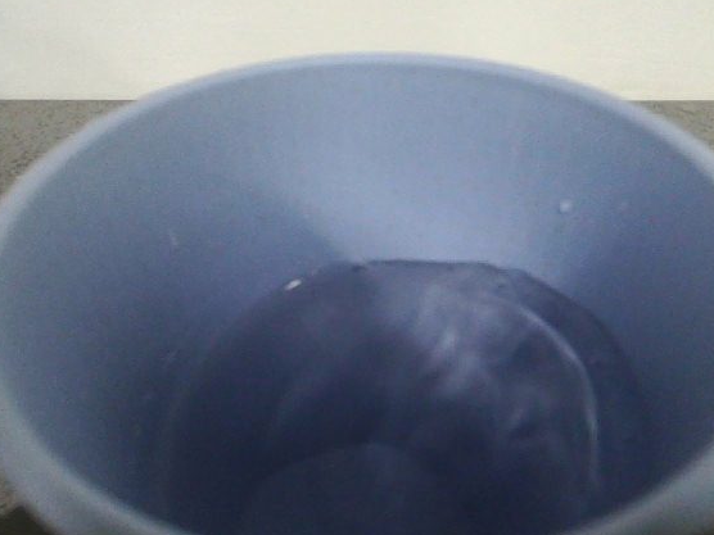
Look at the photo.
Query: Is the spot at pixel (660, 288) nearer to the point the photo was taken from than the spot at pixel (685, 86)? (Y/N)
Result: Y
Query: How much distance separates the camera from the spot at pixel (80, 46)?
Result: About 34.0 cm
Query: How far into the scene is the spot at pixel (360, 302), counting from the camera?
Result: About 11.6 cm
